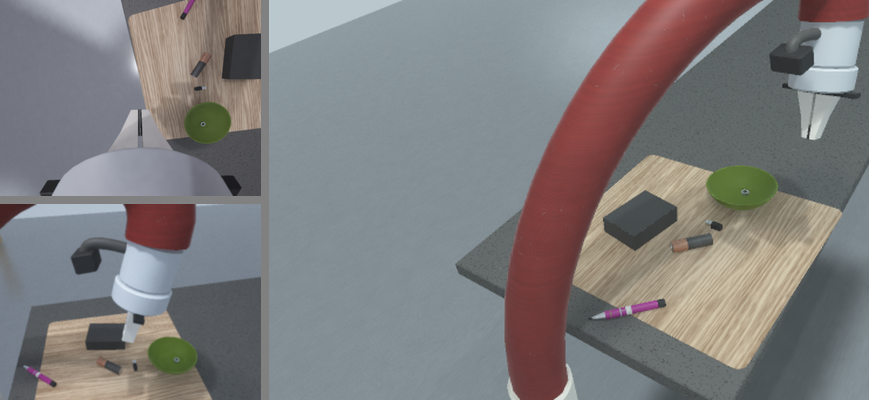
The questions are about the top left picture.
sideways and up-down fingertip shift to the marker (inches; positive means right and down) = 5.5, -6.2
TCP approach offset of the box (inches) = 7.8
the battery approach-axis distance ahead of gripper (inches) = 8.6
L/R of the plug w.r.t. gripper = right
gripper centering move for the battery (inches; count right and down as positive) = 6.8, -0.2
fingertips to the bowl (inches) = 13.1
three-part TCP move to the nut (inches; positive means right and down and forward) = 7.7, 6.4, 7.1
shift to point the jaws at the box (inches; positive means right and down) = 10.6, -1.2
